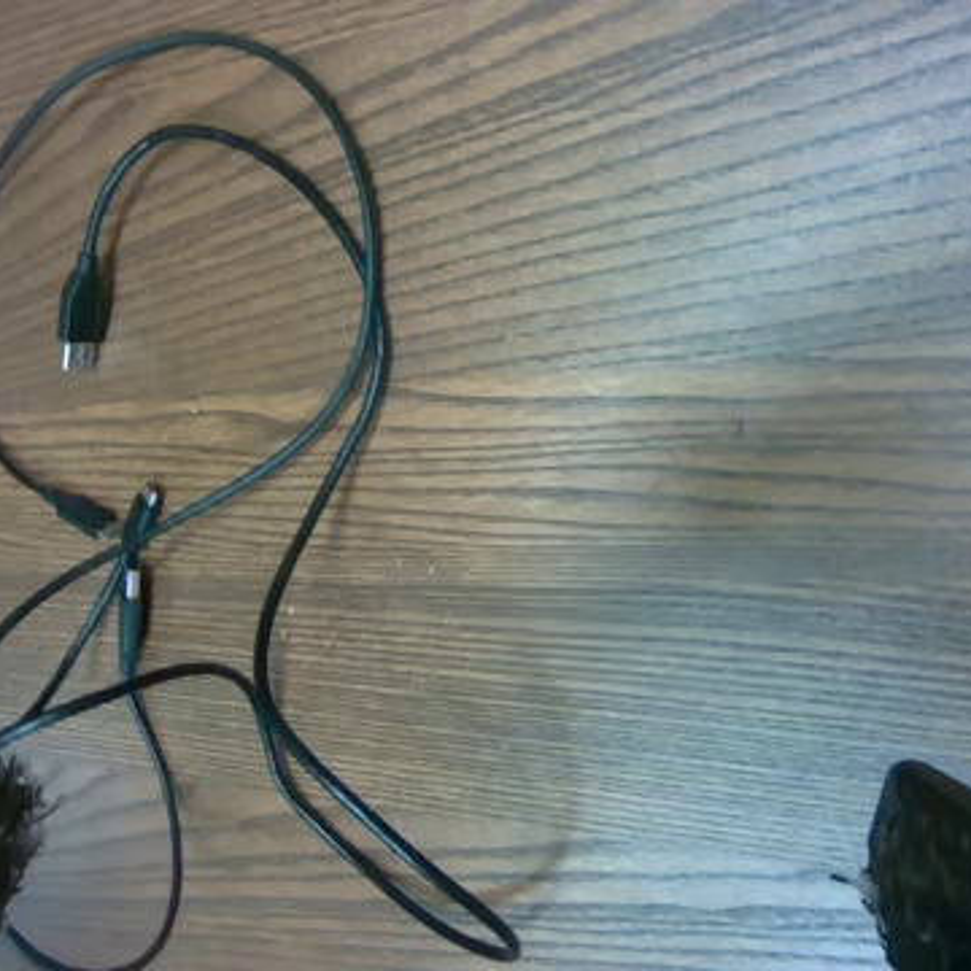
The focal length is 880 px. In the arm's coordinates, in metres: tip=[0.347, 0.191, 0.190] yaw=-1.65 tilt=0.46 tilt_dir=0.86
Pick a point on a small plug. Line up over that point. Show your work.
Small plug: pixel (82, 327)
Going straight down, the gripper lands at: (696, 496)
Offset right in the image ≈ -0.243 m
Offset up in the image ≈ 0.053 m
Image right, in the arm's axes = (cos(yaw), sin(yaw)) = (cos(-1.65), sin(-1.65)) = (-0.079, -0.997)
Image up, in the arm's axes = (-sin(yaw), cos(yaw)) = (0.997, -0.079)
Move = offset right × image right + offset up × image up = -0.243 × (-0.079, -0.997) + 0.053 × (0.997, -0.079) = (0.072, 0.238) m
New position = tip + move = (0.347, 0.191) + (0.072, 0.238) = (0.419, 0.429) m
Length of the move = √(0.072² + 0.238²) = 0.249 m
Lined up to begin with (within 0.02 m)? 0.249 ≥ 0.02, so no
